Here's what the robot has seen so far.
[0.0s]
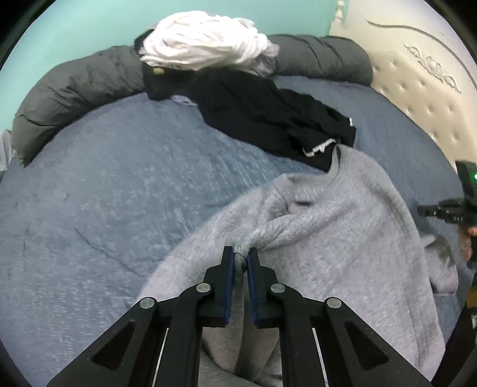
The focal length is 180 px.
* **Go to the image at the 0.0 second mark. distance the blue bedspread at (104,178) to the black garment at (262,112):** 35.2 centimeters
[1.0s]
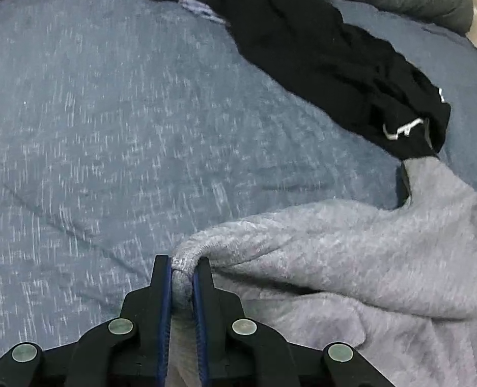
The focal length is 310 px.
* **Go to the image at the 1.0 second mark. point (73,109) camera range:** 29.8 centimeters
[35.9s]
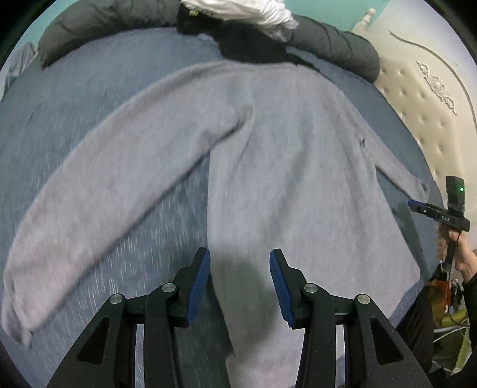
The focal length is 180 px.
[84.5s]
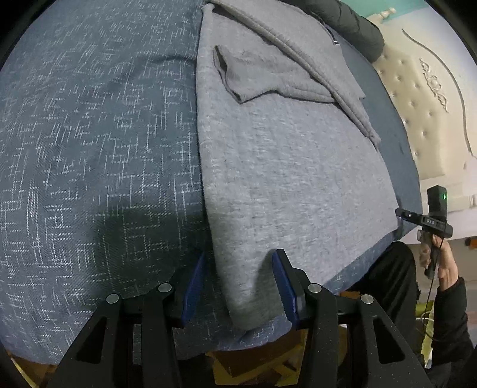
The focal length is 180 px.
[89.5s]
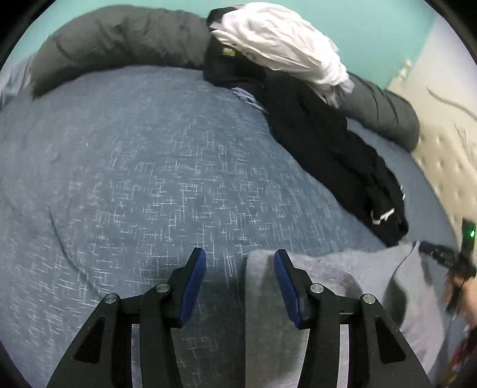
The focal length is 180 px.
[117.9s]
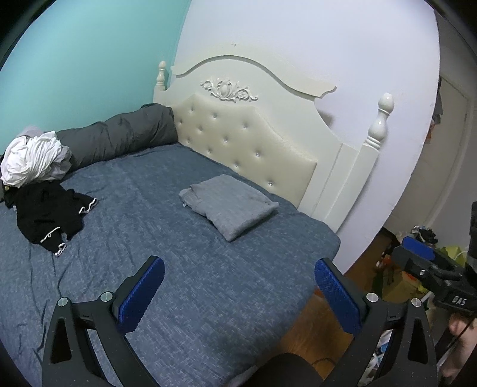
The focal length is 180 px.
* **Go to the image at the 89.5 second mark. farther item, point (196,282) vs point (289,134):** point (289,134)
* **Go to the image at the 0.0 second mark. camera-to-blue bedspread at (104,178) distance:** 28.4 centimeters
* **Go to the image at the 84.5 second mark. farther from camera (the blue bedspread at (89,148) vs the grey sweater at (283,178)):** the grey sweater
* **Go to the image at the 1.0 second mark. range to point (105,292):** 21.4 centimeters
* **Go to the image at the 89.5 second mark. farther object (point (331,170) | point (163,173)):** point (331,170)
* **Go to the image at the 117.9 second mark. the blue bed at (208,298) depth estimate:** 38.7 centimeters
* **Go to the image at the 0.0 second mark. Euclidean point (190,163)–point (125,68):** 46.5 centimeters
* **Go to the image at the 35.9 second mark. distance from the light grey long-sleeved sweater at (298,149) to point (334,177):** 8.6 centimeters
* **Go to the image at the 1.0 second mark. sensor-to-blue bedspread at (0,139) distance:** 25.5 centimeters
